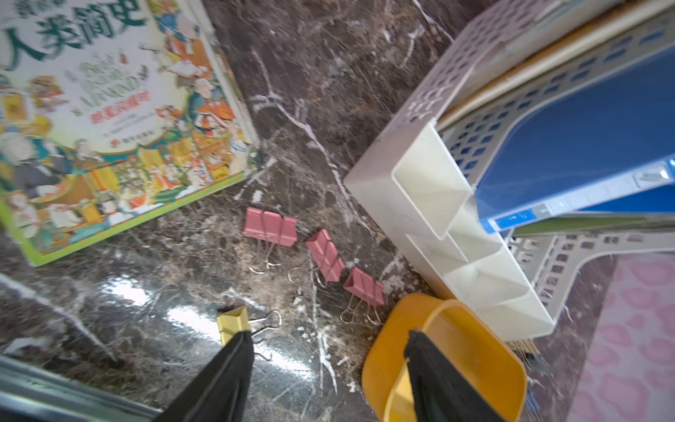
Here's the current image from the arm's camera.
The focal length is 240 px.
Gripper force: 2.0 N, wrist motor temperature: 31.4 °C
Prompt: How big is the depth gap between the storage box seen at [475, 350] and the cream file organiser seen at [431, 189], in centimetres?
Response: 10.1

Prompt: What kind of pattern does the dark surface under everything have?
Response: Marble-like, with pale veins

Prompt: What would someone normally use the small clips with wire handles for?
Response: Holding sheets of paper together

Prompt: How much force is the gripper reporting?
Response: The gripper is reporting a force of 2.0 N.

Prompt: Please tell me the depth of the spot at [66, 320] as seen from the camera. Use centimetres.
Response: 18.4

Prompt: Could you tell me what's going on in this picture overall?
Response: A dark, marble-patterned surface holds a colourful illustrated book, a few pink clips and a yellow one. On the right are a white file organiser with blue and green items in it and a yellow container. Two dark gripper fingers reach in from the bottom edge.

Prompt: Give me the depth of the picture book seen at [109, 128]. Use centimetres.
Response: 18.6

